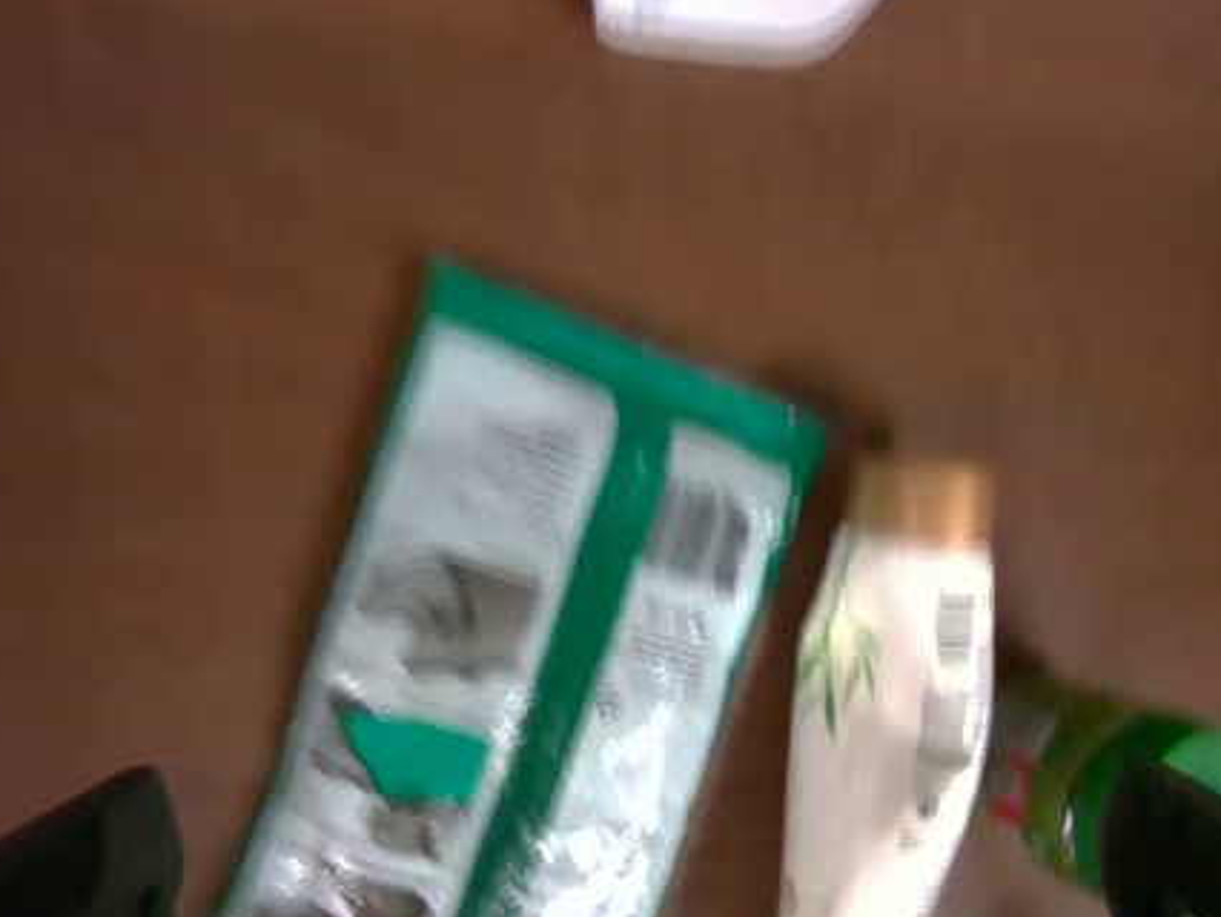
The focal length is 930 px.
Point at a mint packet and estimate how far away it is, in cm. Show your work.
Location: (589, 474)
Opposite edges: (318, 628), (707, 758)
Size in pixels = √((707 - 318)² + (758 - 628)²) = 410 px
Actual size ≈ 12.9 cm
Depth = focal length × actual size / size in pixels = 930 × 12.9 / 410 = 29.3 cm
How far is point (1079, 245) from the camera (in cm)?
37.1
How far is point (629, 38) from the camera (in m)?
0.31
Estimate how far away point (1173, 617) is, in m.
0.39
